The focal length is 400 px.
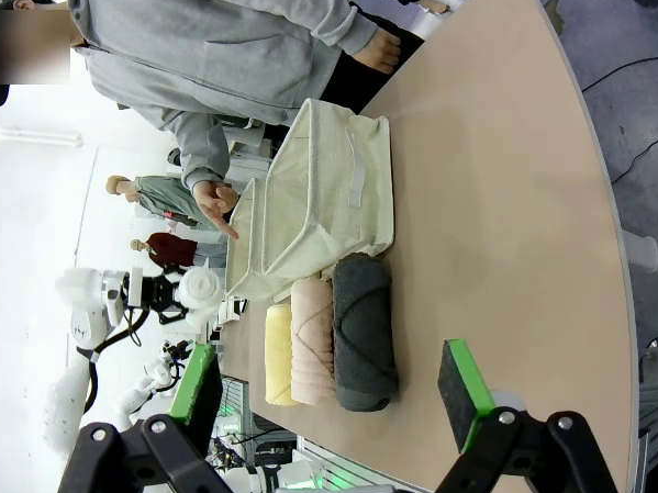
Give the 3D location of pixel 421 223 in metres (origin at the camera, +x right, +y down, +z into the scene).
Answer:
(0.117, -0.029, 0.499)

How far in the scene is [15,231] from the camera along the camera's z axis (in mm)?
4099

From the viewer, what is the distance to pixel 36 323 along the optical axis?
155.26 inches

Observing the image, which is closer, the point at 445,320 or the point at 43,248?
the point at 445,320

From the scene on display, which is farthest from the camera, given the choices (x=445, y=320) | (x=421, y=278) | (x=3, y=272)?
(x=3, y=272)

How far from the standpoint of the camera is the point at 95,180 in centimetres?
486.4

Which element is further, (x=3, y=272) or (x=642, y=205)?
(x=3, y=272)

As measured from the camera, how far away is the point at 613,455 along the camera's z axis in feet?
0.71

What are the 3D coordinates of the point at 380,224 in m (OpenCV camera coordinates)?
(0.072, -0.031, 0.554)

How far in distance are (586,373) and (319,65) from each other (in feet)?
2.32

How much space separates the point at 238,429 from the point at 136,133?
4.41 metres

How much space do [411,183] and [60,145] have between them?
5910 millimetres

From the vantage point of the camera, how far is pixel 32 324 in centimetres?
391.1

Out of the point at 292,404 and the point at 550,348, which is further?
the point at 292,404

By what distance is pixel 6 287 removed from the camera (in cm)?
385.0

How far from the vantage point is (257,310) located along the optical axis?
1.21 m

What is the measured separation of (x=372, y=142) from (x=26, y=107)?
5.42 metres

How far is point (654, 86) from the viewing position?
2.796 feet

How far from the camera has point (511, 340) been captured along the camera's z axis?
34.1 cm

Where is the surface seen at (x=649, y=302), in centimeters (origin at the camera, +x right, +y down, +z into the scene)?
(89.3, 15.5, 84.7)

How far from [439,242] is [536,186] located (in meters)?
0.15

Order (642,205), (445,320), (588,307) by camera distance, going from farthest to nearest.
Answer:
(642,205)
(445,320)
(588,307)

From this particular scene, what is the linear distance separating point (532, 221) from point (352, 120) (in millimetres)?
346
